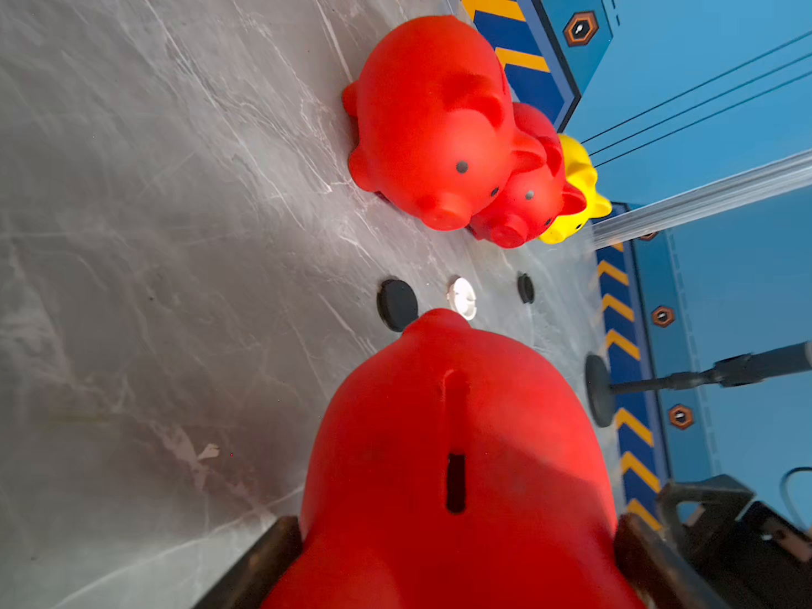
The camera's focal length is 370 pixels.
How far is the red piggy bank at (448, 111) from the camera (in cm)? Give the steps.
Actual size ≈ 11.2 cm
Edge pixels: (358, 185), (502, 69)
Apparent size = √((502 - 358)² + (185 - 69)²) = 185 px
Distance from the camera = focal length · actual size / apparent size = 370 · 11.2 / 185 = 22.4 cm
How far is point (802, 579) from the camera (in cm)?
20.7
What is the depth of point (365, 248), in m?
0.251
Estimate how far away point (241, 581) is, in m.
0.070
